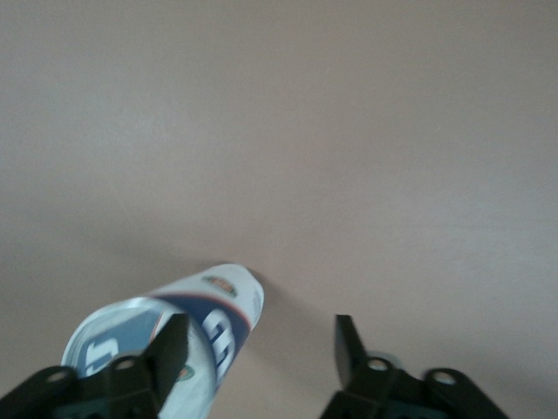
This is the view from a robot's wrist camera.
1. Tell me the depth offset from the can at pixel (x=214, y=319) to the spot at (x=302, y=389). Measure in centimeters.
16.3 centimetres behind.
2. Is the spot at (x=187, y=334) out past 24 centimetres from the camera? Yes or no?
No.
